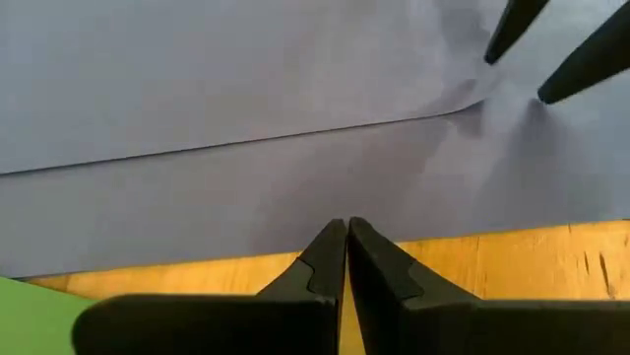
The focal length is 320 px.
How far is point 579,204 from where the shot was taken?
104 millimetres

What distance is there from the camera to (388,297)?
6.5 cm

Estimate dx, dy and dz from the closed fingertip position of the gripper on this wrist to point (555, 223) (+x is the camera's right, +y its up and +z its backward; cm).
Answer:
(6.7, 0.5, 0.7)

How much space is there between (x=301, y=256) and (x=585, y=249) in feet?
0.303

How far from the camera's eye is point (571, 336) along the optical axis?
0.118ft

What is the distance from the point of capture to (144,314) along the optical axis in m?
0.034

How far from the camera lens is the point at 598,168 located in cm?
10.7

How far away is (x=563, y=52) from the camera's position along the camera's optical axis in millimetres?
120

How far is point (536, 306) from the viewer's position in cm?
3.5

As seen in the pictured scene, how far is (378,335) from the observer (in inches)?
2.84

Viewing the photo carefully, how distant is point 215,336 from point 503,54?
130 millimetres

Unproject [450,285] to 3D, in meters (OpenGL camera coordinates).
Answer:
(0.027, -0.021, -0.064)

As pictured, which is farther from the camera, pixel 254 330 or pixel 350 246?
pixel 350 246

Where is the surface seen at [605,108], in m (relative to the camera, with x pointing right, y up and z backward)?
(0.103, 0.026, -0.113)

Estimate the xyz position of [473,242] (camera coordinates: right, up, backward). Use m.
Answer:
(0.050, -0.020, -0.102)

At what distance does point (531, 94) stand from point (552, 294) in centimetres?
7.0

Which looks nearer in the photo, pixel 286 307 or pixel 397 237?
pixel 286 307

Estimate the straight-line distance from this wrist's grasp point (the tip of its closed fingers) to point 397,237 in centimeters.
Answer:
1.7

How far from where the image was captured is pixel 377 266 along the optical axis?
0.235ft

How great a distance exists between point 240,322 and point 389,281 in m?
0.039

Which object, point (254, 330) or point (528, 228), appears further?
point (528, 228)

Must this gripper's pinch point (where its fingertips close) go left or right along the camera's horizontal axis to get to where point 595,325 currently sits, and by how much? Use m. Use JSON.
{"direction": "right", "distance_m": 0.021}

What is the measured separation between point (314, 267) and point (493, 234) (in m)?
0.066
